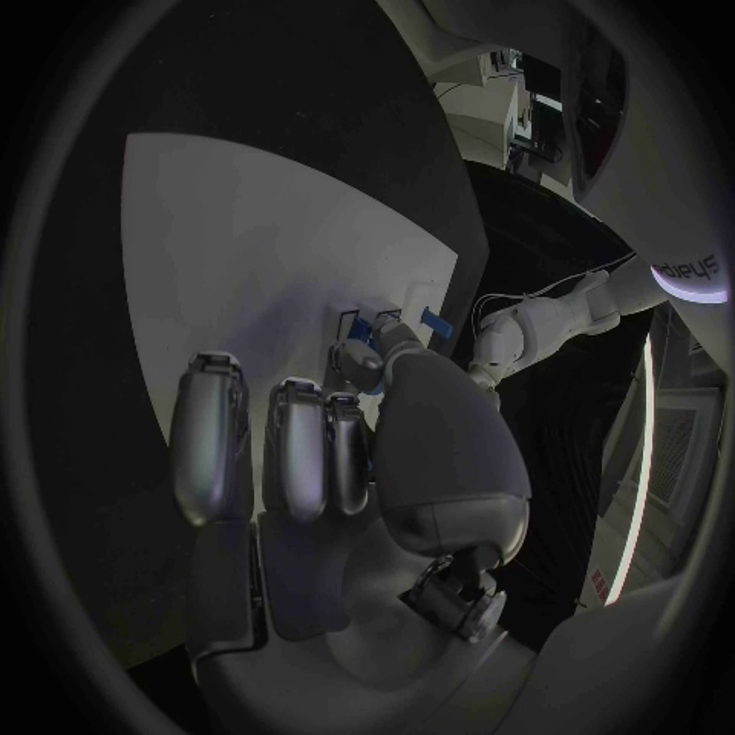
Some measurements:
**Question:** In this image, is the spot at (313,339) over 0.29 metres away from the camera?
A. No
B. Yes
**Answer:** A. No

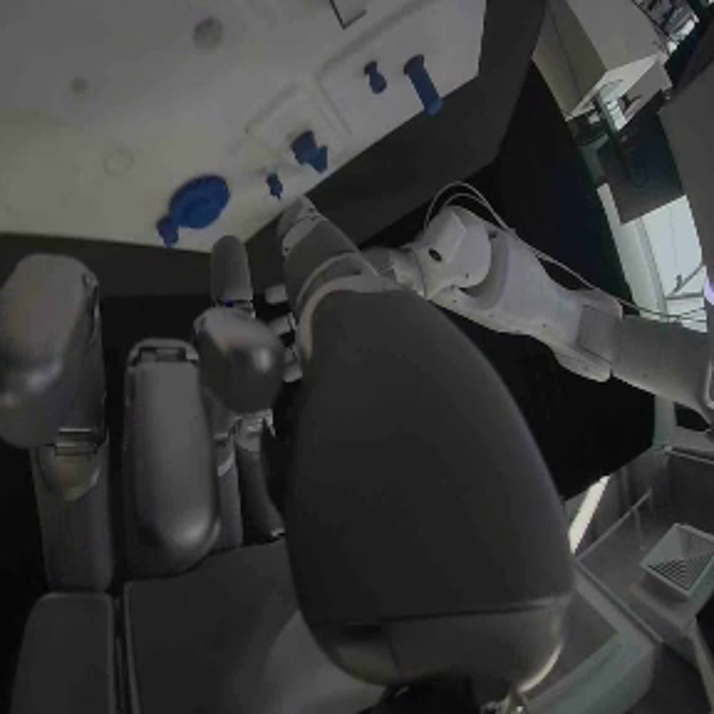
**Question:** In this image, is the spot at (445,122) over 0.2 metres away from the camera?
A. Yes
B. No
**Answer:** A. Yes

